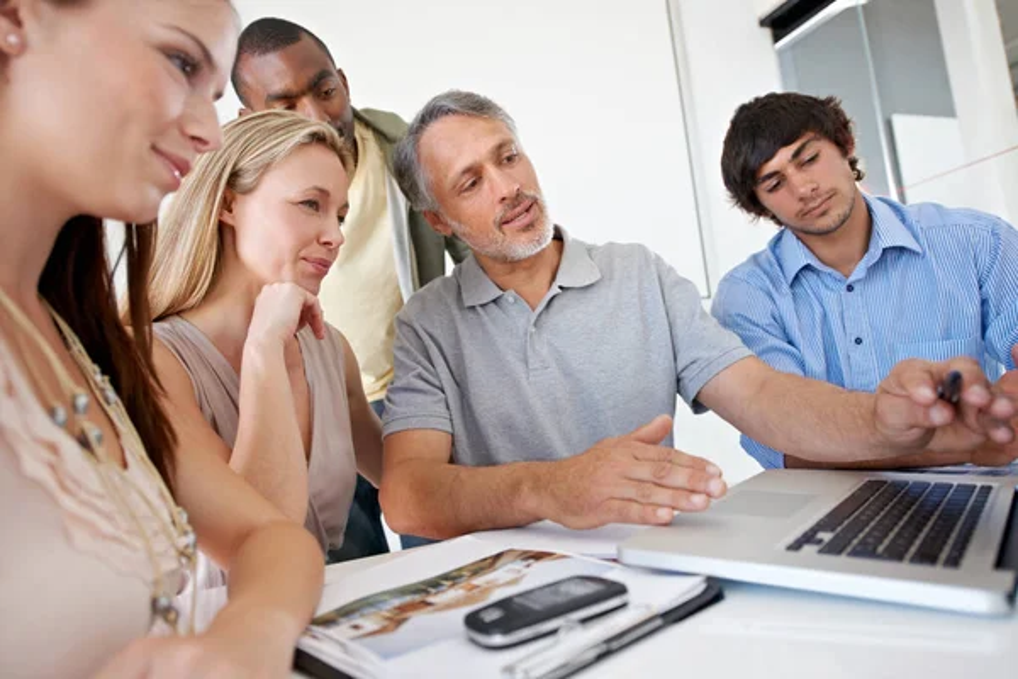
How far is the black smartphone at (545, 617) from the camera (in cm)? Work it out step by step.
Edges: (466, 636), (626, 585)
Physical span across the line of sight ≈ 12.3 cm
Apparent span = √((626 − 466)² + (636 − 585)²) = 168 px
Focal length ≈ 730 px
Distance = focal length × physical span / apparent span = 730 × 12.3 / 168 = 53.4 cm
